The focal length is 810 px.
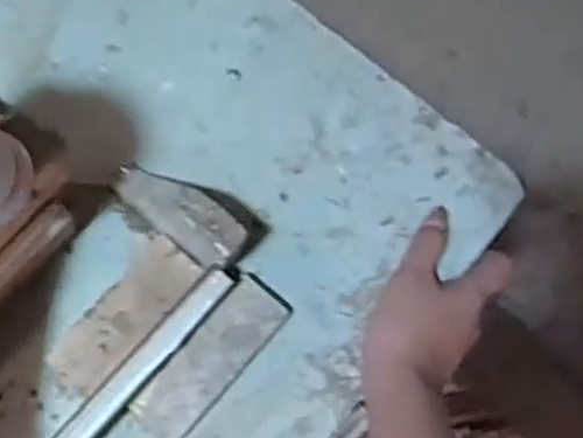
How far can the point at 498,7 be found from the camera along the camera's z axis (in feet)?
5.148

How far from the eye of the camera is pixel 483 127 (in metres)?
1.565

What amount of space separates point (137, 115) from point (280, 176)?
97mm

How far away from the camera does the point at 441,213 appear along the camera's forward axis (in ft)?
1.714

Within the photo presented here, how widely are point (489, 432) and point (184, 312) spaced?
0.477 metres

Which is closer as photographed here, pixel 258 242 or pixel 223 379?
pixel 223 379

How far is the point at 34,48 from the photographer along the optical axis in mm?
502

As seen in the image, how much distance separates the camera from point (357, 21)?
1631 mm

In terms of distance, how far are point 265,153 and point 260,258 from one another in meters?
0.068

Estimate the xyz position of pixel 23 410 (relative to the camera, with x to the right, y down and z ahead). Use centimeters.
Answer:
(-14.9, 10.7, 42.8)

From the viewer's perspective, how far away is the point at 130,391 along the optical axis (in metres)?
0.412

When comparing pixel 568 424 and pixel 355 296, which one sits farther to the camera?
pixel 568 424

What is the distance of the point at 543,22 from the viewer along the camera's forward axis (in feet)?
5.116

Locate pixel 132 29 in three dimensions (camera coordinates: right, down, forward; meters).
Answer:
(-0.104, -0.122, 0.516)

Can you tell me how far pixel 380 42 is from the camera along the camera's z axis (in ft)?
5.333

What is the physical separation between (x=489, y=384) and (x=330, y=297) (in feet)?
3.341

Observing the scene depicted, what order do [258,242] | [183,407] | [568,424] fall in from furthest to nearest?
[568,424] → [258,242] → [183,407]

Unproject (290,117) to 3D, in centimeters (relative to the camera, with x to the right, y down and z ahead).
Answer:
(-0.3, -6.4, 52.2)

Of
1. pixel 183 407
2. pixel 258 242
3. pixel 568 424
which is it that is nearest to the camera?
pixel 183 407

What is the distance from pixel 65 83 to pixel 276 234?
16.4cm

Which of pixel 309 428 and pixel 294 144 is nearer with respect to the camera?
pixel 309 428

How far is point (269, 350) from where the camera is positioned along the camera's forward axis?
47.5cm

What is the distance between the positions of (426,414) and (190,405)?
12.1 cm
